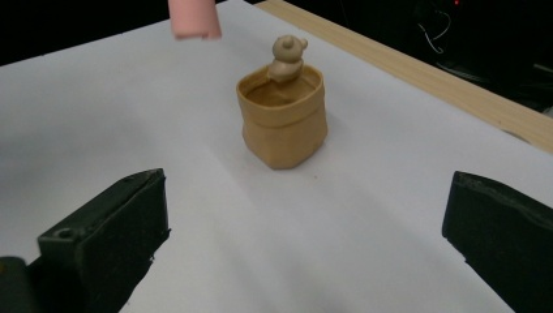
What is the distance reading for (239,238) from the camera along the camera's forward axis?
9.13 inches

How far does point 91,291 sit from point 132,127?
0.31 m

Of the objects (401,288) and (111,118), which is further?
(111,118)

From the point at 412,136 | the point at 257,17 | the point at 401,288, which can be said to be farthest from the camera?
the point at 257,17

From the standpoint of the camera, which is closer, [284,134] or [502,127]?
[284,134]

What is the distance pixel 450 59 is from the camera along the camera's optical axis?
1496 millimetres

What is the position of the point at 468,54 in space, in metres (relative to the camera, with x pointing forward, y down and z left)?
(1.434, -0.522, -0.983)

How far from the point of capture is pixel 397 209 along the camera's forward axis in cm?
24.2

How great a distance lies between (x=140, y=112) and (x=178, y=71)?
0.10 m

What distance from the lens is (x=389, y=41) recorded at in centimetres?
132.6

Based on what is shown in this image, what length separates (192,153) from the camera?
30.0 centimetres

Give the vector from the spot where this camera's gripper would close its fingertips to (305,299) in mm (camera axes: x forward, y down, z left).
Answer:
(86, 94, -12)

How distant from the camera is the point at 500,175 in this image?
261 millimetres

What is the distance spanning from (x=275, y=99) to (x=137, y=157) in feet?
0.52

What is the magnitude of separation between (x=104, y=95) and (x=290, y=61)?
0.905 feet

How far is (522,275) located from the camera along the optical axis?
62mm

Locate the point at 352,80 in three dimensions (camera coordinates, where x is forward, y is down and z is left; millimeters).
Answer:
(373, -100, -101)

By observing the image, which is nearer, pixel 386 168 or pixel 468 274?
pixel 468 274

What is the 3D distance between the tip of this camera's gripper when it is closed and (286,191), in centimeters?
15.1

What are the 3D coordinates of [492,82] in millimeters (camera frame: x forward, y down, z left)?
(1395, -365, -1073)

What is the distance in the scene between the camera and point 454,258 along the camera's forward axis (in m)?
0.21

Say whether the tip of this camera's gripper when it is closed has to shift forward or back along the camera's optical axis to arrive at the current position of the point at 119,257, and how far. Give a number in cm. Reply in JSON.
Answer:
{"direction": "back", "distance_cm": 4.6}

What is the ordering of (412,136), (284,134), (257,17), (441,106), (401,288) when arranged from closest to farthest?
1. (401,288)
2. (284,134)
3. (412,136)
4. (441,106)
5. (257,17)

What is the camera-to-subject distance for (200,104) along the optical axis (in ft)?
1.17

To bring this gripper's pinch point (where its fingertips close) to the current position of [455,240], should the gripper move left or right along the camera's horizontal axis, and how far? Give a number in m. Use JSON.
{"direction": "right", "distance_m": 0.042}

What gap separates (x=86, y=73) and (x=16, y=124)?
0.391ft

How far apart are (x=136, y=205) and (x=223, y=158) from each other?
221mm
